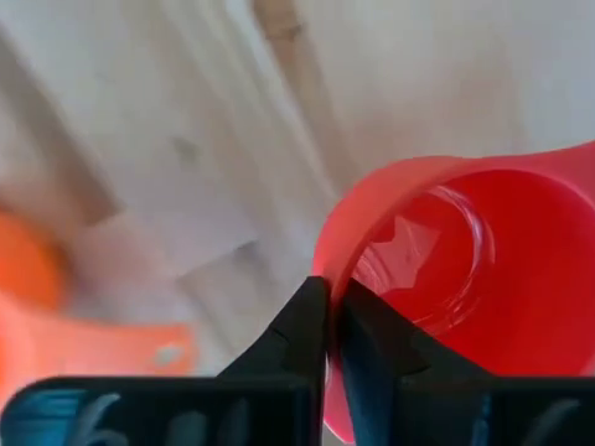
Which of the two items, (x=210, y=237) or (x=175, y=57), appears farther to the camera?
(x=210, y=237)

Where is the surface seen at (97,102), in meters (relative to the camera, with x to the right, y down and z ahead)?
(-0.083, -0.050, 0.166)

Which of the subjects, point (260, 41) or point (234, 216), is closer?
point (260, 41)

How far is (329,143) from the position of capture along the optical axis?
0.179 m

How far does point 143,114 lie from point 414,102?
4.60 inches

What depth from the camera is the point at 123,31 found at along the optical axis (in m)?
0.158

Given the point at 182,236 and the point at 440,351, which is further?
the point at 182,236

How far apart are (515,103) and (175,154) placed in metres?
0.153

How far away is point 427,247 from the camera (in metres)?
0.138

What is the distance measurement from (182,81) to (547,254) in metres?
0.150

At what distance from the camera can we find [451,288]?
0.143 metres

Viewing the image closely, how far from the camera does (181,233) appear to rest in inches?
7.34

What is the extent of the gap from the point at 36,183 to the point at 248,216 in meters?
0.093

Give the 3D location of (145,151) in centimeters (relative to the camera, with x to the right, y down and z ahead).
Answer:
(-6.6, -3.1, 17.4)

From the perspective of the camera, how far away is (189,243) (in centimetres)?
18.8

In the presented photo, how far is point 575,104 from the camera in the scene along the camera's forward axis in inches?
7.17

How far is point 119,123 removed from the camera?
16.9 cm
